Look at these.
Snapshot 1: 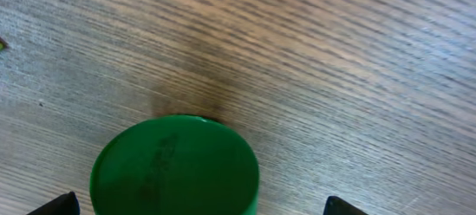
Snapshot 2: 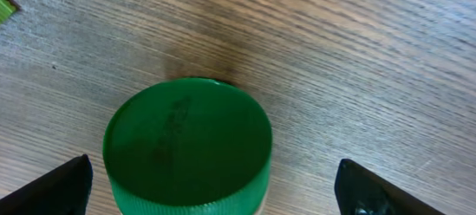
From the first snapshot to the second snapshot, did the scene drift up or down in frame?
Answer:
up
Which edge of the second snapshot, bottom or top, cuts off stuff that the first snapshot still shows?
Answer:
top
